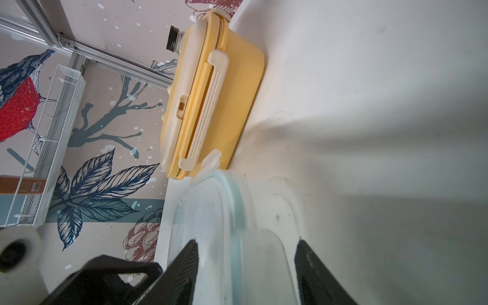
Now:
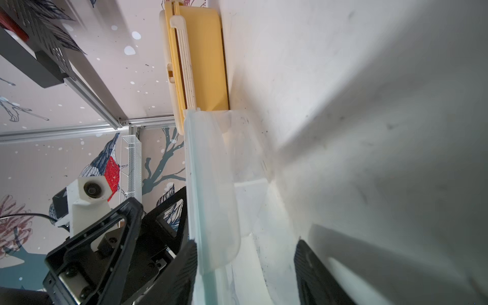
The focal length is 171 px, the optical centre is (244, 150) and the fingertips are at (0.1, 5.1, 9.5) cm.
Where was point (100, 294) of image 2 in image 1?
out of view
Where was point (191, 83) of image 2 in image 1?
[203, 134]
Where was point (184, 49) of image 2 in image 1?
[212, 95]
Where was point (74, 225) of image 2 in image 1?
out of view
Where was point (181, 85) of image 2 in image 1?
[191, 130]
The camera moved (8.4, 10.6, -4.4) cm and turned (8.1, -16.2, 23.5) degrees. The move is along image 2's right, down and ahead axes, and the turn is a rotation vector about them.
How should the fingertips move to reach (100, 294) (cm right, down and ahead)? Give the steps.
In image 1: out of view, so can't triangulate
Depth by eye ≈ 12.3 cm
Right of the camera ≈ -10.4 cm
Down from the camera ≈ 9.6 cm
Offset = (right, down, depth) - fingertips = (-10.4, 9.6, 12.3) - (0.1, 5.1, 9.5) = (-10.5, 4.5, 2.8) cm
Would closing now pinch that exact spot? no
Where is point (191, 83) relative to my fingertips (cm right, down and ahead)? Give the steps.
In image 1: (203, 134)
Lens distortion: small
Corrected for the turn = (203, 134) rotated by (-8.1, 16.2, -23.5) degrees = (253, 165)
Disparity in y = 165 - 83 = 82 px
Pixels from centre = 165 - 150 = 15 px
Depth = (focal length * move down - pixels from centre * move ahead) / disparity = (171 * 10.6 - 15 * (-4.4)) / 82 = (1812.6 - (-66)) / 82 = 1878.6 / 82 = 22.9 cm
Right of the camera ≈ -7.2 cm
Down from the camera ≈ -8.4 cm
Offset = (right, down, depth) - fingertips = (-7.2, -8.4, 22.9) - (0.1, 5.1, 9.5) = (-7.3, -13.5, 13.4) cm
Would closing now pinch that exact spot? no
